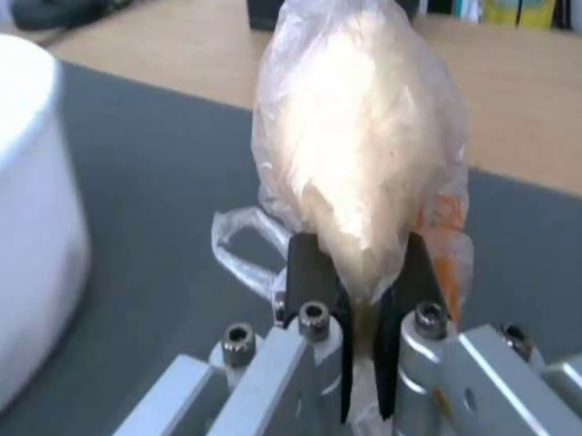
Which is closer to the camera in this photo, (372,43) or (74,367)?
(372,43)

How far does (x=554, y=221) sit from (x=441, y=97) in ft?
0.590

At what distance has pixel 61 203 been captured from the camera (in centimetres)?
22.0

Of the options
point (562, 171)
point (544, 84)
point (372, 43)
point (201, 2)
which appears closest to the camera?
point (372, 43)

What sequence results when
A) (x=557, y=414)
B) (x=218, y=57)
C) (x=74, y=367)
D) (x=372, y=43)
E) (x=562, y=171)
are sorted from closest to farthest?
1. (x=557, y=414)
2. (x=372, y=43)
3. (x=74, y=367)
4. (x=562, y=171)
5. (x=218, y=57)

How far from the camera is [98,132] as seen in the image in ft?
1.253

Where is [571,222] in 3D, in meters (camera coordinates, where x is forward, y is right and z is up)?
(0.243, 0.188, -0.002)

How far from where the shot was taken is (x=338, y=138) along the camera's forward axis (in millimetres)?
111

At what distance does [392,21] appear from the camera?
121mm

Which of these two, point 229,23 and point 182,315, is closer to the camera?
point 182,315

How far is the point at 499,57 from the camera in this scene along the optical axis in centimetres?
41.3

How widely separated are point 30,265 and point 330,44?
0.573ft

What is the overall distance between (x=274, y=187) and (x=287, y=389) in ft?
0.253

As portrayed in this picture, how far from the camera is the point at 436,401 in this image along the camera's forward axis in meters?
0.088

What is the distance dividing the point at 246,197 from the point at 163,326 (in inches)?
3.81

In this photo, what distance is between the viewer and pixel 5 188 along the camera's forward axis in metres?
0.177

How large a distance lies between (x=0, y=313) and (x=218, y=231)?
12.4 centimetres

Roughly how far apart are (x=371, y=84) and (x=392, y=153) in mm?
17

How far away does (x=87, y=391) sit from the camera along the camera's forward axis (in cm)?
20.9

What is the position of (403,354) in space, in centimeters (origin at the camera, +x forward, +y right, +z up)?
(9.0, 2.7, -2.5)

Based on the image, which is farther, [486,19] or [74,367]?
[486,19]

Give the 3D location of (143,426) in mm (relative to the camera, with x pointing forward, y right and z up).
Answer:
(68, -26, -28)

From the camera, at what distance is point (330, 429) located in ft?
0.311
